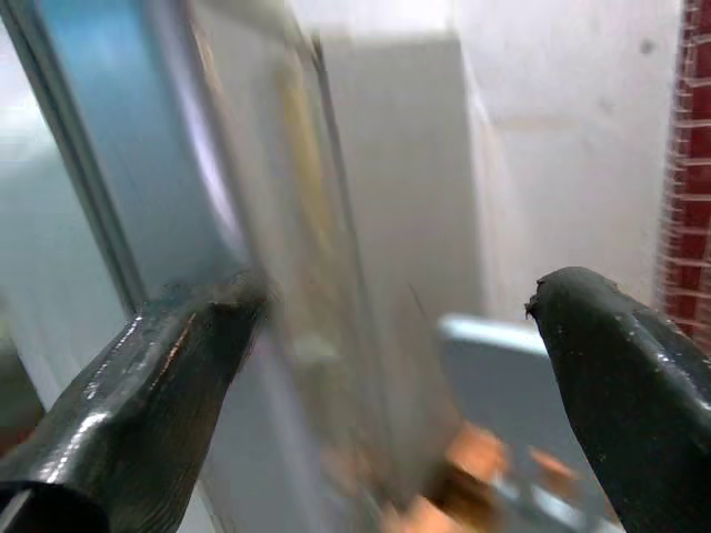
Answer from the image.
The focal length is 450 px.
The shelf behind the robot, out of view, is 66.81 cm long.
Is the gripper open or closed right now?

Open

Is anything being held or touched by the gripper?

The gripper doesn't appear to be holding anything between its fingers.

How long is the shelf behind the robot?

66.81 cm

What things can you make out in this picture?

Two black gripper fingers, metallic panels, a pale wall, red tiles, orange-brown pieces

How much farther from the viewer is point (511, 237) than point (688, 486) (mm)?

827mm

